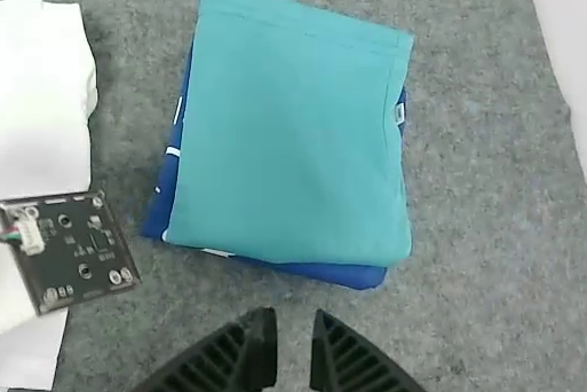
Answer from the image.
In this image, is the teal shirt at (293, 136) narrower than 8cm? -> No.
